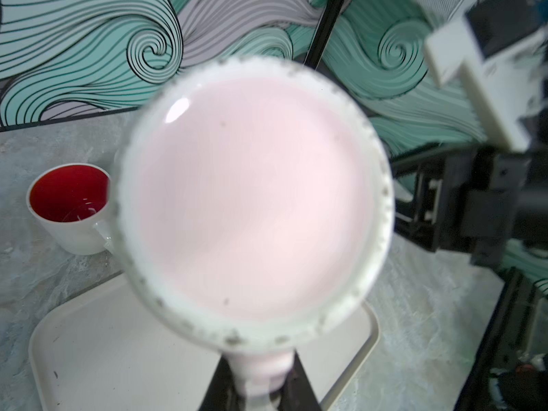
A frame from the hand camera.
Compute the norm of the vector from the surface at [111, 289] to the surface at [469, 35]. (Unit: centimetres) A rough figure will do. 40
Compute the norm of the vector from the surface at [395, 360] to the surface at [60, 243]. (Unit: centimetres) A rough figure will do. 48
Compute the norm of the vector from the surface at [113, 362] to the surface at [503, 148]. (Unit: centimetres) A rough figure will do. 39
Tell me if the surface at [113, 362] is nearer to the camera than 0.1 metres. No.
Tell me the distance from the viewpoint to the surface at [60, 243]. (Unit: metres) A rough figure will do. 0.26
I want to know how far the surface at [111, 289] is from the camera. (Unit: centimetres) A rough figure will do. 28
